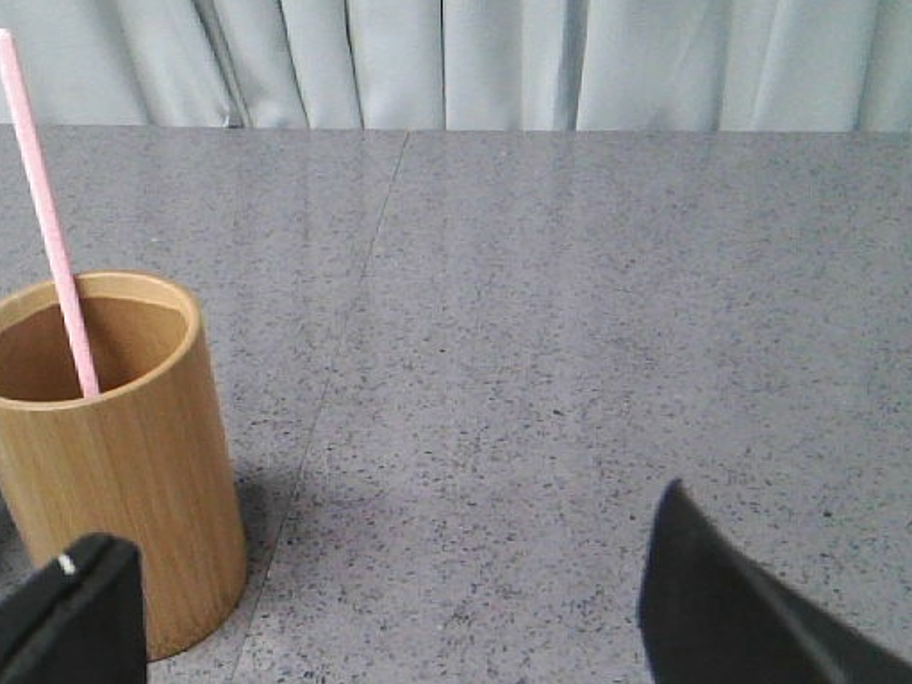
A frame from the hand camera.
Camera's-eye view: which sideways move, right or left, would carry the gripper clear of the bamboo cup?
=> Right.
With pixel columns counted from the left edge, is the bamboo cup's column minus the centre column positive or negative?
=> Negative.
